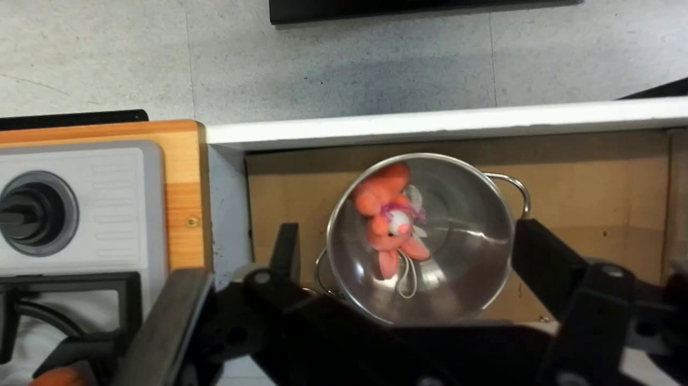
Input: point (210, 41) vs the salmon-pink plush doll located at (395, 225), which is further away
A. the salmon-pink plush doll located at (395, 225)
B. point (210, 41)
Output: B. point (210, 41)
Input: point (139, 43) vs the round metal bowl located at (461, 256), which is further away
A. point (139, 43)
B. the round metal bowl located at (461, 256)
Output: A. point (139, 43)
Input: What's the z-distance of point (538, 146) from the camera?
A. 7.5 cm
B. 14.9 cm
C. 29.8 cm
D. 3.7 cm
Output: C. 29.8 cm
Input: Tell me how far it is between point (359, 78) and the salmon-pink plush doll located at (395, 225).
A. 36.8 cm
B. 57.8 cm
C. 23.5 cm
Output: B. 57.8 cm
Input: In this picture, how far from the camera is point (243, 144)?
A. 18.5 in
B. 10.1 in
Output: B. 10.1 in
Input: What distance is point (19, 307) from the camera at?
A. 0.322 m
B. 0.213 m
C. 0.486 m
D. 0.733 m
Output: B. 0.213 m
